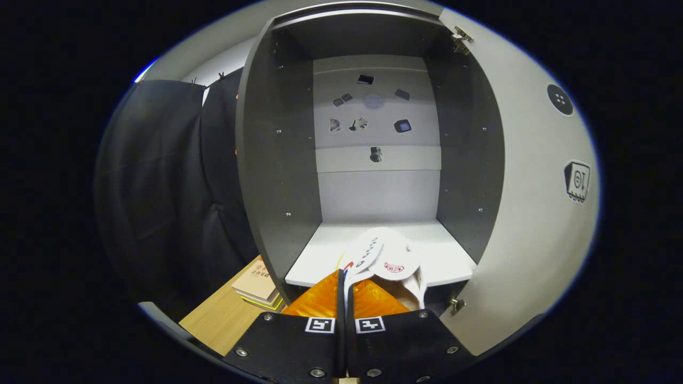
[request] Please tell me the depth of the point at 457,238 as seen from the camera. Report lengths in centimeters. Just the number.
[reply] 32.6
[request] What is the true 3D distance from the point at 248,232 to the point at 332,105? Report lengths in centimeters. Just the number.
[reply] 82.2
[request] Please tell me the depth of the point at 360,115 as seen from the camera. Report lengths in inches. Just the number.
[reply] 16.5
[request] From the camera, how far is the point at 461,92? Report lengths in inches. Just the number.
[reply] 8.8
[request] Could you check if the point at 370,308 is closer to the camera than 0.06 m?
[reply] Nope
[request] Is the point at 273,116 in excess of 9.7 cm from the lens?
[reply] Yep
